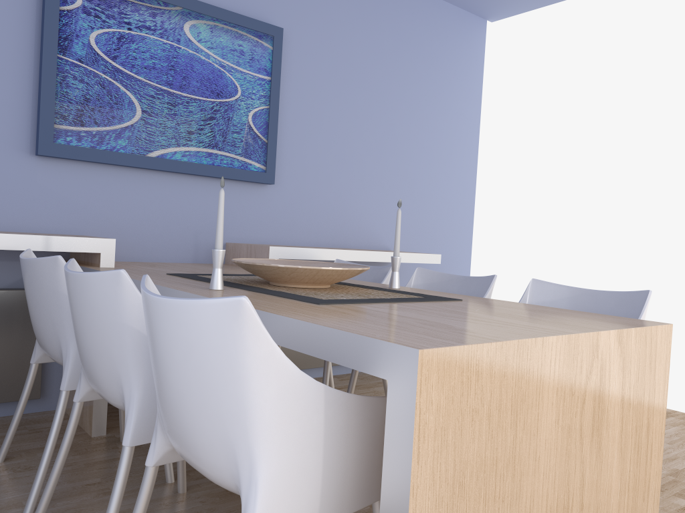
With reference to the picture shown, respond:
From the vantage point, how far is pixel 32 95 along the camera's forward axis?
2.69 metres

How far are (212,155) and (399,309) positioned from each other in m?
1.96

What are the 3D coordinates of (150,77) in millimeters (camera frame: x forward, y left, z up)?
(2955, 958, 891)

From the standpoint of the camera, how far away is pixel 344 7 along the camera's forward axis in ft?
12.4

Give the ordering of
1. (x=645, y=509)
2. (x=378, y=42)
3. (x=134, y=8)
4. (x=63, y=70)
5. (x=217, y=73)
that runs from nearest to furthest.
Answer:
(x=645, y=509), (x=63, y=70), (x=134, y=8), (x=217, y=73), (x=378, y=42)

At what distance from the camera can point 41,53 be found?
266 centimetres

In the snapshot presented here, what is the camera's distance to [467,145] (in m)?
4.62

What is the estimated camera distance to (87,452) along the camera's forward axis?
2326 mm

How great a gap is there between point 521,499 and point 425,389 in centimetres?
41

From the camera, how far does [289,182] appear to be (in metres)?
3.60

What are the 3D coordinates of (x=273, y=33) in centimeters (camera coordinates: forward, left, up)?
(338, 39, 128)

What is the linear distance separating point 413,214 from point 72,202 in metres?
2.32

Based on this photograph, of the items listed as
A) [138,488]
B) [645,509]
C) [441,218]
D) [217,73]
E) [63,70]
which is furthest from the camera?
[441,218]

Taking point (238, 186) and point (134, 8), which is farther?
point (238, 186)

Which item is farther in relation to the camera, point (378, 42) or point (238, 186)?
point (378, 42)

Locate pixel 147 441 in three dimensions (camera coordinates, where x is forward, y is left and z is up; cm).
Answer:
(146, 48, -46)

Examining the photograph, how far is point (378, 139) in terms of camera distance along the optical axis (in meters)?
4.04

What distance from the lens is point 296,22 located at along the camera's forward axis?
3.56 metres

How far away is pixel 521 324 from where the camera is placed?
1410mm

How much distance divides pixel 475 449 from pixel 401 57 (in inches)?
138

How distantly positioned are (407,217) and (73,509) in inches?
116

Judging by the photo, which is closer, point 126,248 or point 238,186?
point 126,248

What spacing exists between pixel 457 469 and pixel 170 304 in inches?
23.3
